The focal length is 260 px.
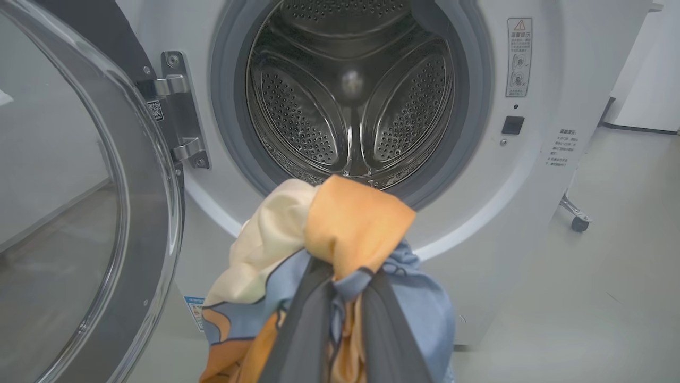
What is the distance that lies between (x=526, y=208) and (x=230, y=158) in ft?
1.195

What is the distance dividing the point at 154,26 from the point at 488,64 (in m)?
0.329

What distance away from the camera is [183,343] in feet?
1.474

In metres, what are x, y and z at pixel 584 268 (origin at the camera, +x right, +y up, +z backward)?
(0.644, -0.229, -0.678)

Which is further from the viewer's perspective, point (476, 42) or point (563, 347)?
point (563, 347)

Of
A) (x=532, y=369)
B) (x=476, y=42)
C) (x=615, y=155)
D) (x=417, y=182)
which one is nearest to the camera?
(x=476, y=42)

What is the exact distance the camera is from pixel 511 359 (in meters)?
0.465

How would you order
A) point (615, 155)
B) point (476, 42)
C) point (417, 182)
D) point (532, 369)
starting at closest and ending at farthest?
point (476, 42) → point (417, 182) → point (532, 369) → point (615, 155)

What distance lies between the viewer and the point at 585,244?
0.765 metres

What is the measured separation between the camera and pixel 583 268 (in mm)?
678

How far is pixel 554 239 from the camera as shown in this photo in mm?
777

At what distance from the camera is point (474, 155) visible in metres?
0.304

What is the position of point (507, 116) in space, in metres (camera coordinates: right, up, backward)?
(0.179, 0.070, -0.281)

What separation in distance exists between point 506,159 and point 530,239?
0.120 m

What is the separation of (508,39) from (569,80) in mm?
71

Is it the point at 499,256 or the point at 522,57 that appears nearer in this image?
the point at 522,57

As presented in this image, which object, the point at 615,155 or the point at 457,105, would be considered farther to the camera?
the point at 615,155

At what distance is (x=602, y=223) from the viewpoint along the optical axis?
875 mm

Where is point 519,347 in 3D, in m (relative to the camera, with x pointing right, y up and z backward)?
(0.337, -0.312, -0.485)

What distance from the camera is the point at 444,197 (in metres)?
0.329

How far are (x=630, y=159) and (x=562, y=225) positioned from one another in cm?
121.9

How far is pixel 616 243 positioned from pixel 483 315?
0.716 metres

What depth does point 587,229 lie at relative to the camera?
83.5 cm
